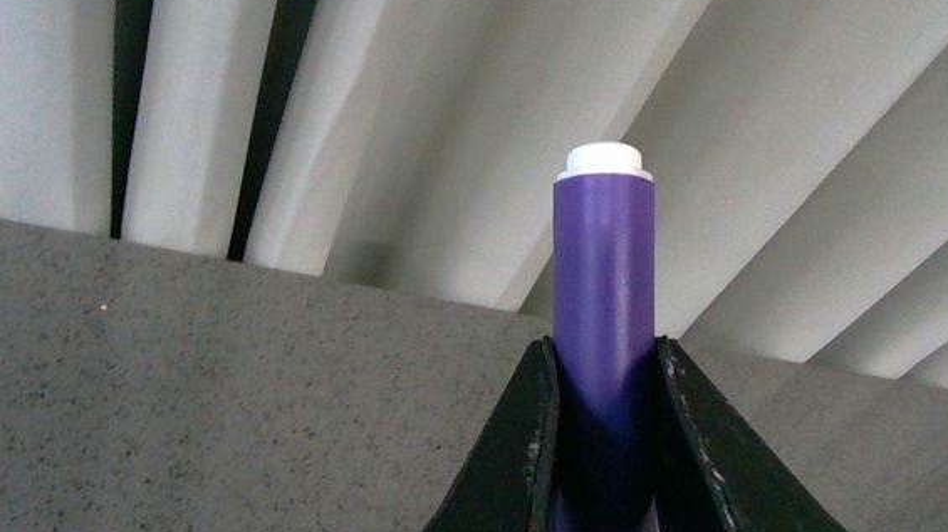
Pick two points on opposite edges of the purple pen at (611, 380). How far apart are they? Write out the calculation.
Physical size ≈ 1.2 cm
Opposite edges: (562, 380), (651, 380)
Apparent size = 651 − 562 = 89 px
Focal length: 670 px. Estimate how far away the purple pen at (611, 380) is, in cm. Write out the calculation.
Distance = focal length × physical size / apparent size = 670 × 1.2 / 89 = 9.0 cm
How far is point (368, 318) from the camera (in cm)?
38.0
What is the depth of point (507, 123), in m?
0.374
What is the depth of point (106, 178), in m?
0.331
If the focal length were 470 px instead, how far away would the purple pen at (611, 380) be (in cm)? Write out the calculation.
Distance = focal length × physical size / apparent size = 470 × 1.2 / 89 = 6.3 cm
